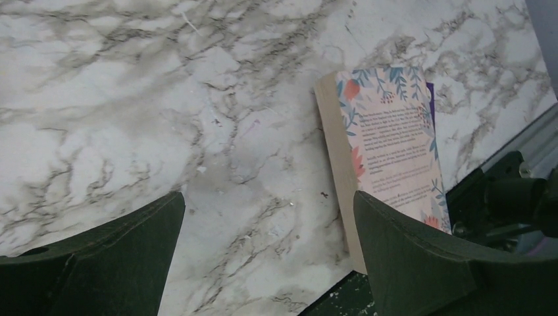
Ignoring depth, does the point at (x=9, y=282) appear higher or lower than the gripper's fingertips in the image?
lower
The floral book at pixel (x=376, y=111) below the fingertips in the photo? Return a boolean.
false
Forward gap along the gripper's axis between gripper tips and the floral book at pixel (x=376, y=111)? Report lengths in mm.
136
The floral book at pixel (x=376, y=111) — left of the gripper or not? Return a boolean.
false
